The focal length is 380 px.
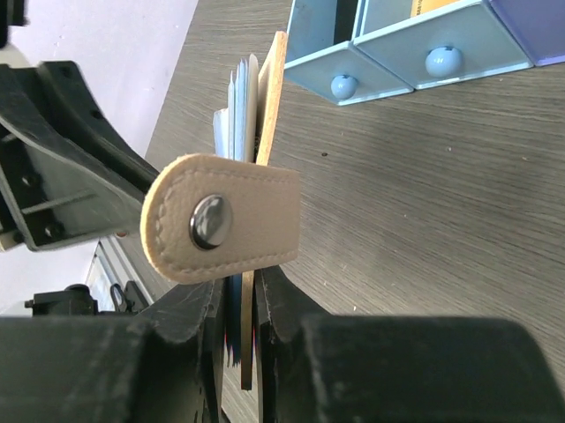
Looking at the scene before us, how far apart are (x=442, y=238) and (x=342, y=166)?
10.7cm

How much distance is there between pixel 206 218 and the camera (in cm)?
6.9

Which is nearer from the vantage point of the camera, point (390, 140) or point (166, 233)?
point (166, 233)

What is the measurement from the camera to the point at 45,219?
19.7 cm

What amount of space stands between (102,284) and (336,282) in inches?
21.15

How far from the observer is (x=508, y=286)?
0.22 meters

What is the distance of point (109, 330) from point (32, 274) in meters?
0.81

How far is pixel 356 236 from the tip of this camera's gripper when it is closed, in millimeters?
173

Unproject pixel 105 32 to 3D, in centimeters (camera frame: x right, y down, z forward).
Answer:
(-29.6, -30.1, 61.1)

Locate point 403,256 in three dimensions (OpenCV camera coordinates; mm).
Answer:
(84, 31, 274)

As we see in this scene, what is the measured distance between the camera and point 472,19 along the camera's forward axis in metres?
0.20

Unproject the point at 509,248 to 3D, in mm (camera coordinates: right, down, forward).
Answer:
(129, 21, 228)

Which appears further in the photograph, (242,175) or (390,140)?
(390,140)

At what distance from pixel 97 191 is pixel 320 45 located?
223 mm

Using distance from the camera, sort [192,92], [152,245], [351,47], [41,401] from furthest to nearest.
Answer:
[192,92] > [351,47] > [152,245] > [41,401]

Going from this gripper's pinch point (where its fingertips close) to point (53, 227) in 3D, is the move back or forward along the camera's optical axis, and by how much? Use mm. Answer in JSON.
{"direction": "forward", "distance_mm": 49}

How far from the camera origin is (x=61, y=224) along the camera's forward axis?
19.9 centimetres

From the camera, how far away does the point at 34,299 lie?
0.43 m

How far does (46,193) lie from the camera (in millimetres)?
197

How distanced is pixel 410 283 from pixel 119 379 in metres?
0.26

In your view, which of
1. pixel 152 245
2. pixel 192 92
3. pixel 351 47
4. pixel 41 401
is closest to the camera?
pixel 41 401

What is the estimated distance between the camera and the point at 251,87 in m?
0.11

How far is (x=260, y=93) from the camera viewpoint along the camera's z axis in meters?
0.11

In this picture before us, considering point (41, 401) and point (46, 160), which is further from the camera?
point (46, 160)

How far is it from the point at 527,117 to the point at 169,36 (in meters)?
0.62

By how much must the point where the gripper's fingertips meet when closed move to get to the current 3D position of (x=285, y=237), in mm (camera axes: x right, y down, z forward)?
(17, -11, -54)

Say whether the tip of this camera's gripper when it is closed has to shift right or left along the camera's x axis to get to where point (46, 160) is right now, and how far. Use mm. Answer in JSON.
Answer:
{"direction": "left", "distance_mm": 107}
